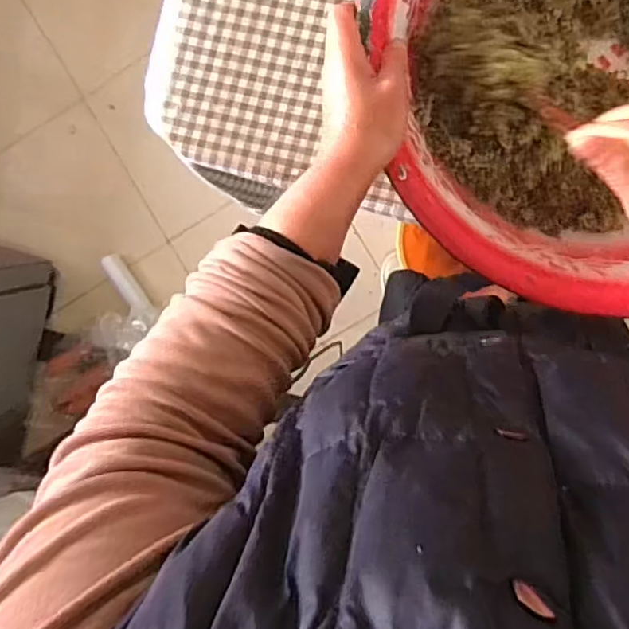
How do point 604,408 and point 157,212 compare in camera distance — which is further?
point 157,212

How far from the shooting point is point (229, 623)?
0.637 ft

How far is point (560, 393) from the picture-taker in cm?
28.2

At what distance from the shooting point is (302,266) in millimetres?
370

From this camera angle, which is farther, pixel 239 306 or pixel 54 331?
pixel 54 331

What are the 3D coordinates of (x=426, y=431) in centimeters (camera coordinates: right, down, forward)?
(5.0, 4.6, 24.8)

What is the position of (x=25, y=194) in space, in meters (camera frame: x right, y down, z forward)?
(-0.706, -0.325, 1.561)

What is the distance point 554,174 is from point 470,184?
0.07 metres

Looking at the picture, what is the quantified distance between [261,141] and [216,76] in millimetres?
77

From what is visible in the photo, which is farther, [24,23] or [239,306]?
[24,23]

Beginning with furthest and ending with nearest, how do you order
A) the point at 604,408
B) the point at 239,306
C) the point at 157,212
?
the point at 157,212
the point at 239,306
the point at 604,408

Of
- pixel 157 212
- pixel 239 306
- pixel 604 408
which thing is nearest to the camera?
pixel 604 408

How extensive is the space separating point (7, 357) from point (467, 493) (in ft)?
4.83

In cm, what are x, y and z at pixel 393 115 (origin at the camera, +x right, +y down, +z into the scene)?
(5.7, -14.2, 38.4)

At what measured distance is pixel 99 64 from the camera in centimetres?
168.9

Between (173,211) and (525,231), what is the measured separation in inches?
45.59

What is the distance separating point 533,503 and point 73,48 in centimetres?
181.3

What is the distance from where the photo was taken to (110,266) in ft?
4.88

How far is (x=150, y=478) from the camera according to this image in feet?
0.99

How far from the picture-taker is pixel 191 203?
147.7 cm

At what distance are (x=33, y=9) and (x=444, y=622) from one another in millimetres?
1812

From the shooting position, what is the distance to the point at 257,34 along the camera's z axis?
53.8cm

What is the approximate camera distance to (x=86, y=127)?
1.44 metres
